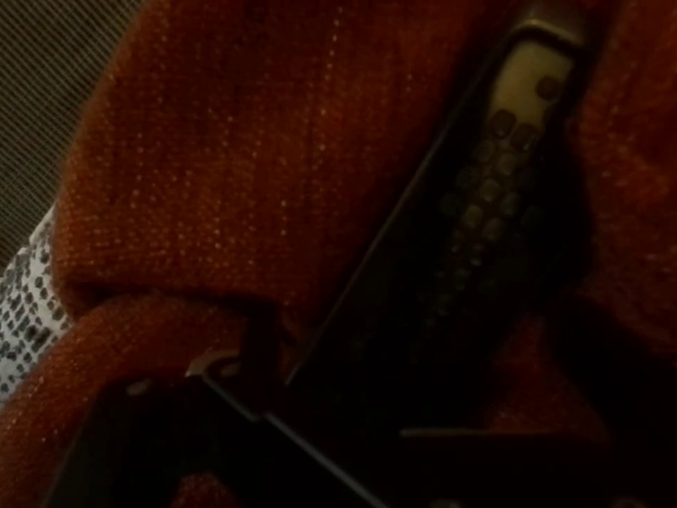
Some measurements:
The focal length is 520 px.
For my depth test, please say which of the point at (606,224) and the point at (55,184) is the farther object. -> the point at (55,184)
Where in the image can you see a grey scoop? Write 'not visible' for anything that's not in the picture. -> not visible
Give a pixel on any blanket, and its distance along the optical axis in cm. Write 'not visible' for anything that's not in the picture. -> (235,155), 15.4 centimeters
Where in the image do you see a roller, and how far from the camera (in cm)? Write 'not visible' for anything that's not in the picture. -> not visible
